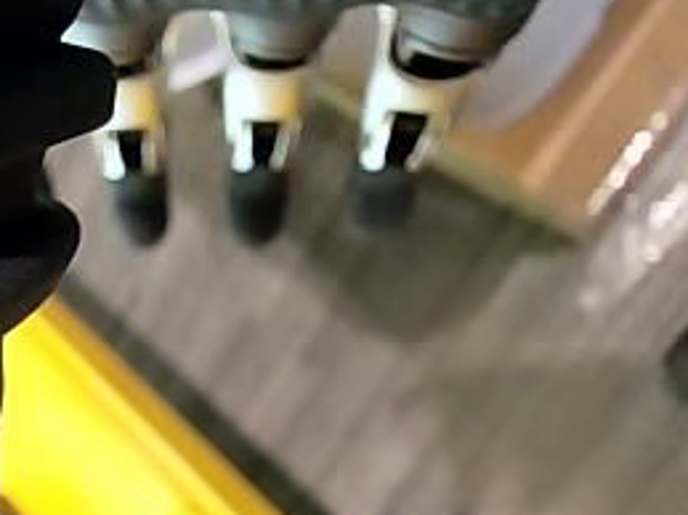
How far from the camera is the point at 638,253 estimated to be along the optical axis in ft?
2.041

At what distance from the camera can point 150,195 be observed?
0.172m

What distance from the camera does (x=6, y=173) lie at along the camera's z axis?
61 millimetres

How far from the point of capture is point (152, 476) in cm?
53.9

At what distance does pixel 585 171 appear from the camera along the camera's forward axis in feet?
1.988

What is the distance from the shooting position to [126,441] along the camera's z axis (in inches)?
22.08

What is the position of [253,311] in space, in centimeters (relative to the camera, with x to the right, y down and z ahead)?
(-8.0, 4.8, 72.0)

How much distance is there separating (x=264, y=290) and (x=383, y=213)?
53.2cm

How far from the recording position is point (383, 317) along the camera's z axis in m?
0.679

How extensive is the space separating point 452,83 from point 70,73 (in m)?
0.104

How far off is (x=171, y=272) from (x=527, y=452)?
1.133ft

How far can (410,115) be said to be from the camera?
16.6 cm

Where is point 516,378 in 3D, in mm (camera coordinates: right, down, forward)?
(124, 91, 640)

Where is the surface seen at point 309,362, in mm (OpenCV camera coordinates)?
(-30, 90, 697)

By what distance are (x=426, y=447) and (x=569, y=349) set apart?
0.128 meters

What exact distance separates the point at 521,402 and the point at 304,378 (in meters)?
0.172

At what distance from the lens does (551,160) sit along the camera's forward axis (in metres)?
0.588

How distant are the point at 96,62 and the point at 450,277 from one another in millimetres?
602
